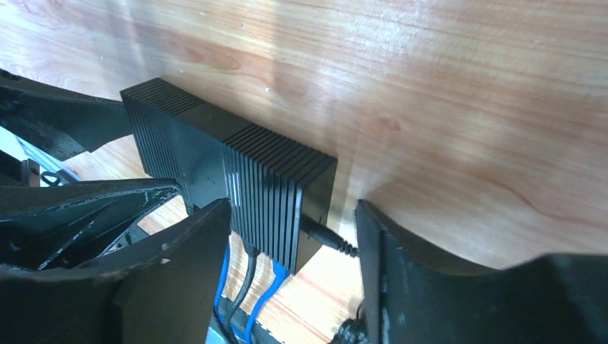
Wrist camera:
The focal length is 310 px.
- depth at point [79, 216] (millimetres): 163
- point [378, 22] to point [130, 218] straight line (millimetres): 174
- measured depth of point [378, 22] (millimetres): 105
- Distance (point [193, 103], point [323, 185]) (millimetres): 93
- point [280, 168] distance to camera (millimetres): 138
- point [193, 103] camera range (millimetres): 178
